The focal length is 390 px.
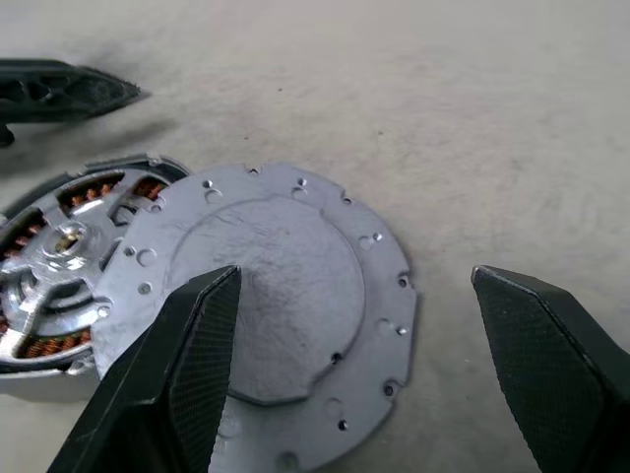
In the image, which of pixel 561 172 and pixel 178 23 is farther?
pixel 178 23

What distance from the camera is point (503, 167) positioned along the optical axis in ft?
0.509

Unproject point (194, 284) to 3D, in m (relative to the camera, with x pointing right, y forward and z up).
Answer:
(-0.024, 0.081, -0.010)

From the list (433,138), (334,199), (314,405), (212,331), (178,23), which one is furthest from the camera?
(178,23)

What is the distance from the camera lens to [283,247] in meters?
0.114

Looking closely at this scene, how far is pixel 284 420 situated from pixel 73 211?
0.109 metres

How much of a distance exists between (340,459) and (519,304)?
0.183 feet

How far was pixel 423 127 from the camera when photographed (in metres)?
0.175

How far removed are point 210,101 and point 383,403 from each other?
0.610 feet

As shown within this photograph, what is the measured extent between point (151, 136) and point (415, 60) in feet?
0.485

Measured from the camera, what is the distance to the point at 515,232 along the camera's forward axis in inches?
5.36

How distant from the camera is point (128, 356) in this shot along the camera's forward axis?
0.063 metres

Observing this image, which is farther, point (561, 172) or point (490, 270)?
point (561, 172)

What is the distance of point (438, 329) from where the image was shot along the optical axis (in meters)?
0.112

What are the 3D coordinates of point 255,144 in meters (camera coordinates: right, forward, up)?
(-0.026, 0.189, 0.045)

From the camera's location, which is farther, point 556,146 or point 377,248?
point 556,146

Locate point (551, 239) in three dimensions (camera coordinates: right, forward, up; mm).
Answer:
(83, 133, -1)

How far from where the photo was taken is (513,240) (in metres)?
0.134

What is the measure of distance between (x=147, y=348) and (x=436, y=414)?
73mm

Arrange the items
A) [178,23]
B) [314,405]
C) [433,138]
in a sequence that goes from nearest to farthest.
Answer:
1. [314,405]
2. [433,138]
3. [178,23]

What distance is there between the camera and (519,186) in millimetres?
148

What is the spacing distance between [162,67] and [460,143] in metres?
0.193

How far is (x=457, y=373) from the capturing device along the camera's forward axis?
103mm
